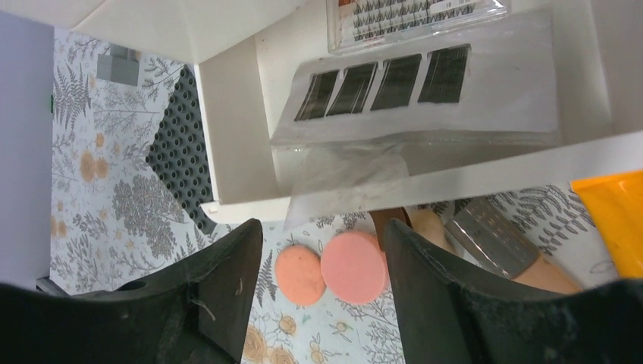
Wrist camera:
The side offset from the fingertips to the orange tube seen at (610, 193) works out to fifteen centimetres to the right.
